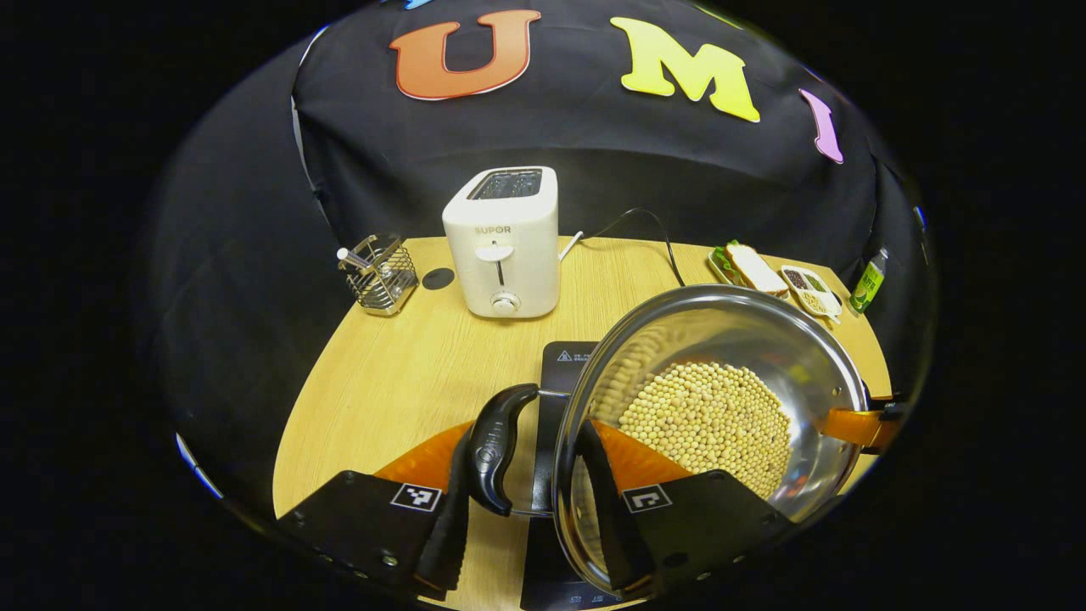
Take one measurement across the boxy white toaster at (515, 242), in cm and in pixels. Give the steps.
True size ≈ 11.4 cm
Edges: (448, 244), (556, 241)
Apparent size = √((556 − 448)² + (244 − 241)²) = 108 px
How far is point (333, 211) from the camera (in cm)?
48.1
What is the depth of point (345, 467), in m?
0.190
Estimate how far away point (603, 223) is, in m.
0.564
